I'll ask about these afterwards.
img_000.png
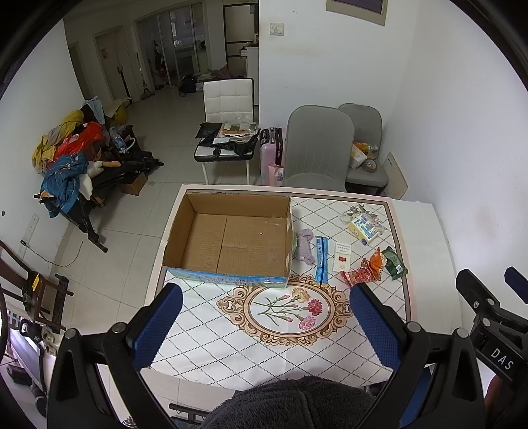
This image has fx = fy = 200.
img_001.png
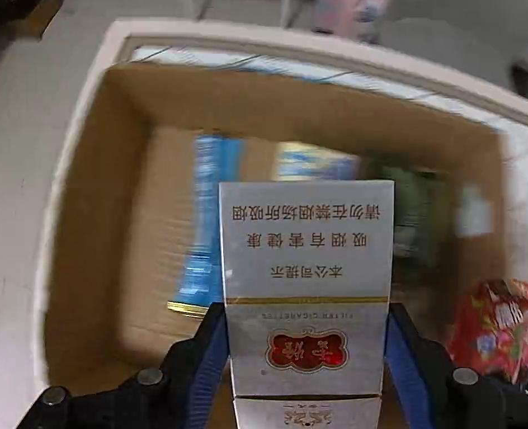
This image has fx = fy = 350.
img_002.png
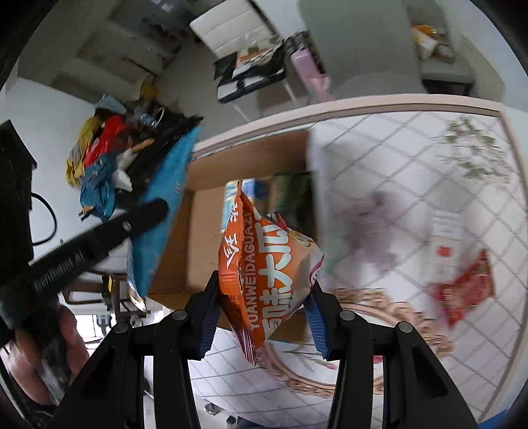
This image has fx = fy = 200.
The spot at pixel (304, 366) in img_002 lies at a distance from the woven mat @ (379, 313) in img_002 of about 0.5 ft.
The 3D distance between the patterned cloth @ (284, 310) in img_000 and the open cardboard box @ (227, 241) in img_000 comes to 0.9 ft.
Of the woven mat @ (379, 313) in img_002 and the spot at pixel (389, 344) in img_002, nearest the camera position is the spot at pixel (389, 344) in img_002.
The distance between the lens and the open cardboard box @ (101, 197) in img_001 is 0.9 ft.
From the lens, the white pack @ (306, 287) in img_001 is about 0.4 ft away.
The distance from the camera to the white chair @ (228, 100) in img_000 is 4.6 ft.
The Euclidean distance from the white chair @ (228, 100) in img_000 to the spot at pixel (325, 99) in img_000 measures 2.5 ft.
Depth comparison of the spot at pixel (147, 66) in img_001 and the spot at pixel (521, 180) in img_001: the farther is the spot at pixel (521, 180) in img_001.
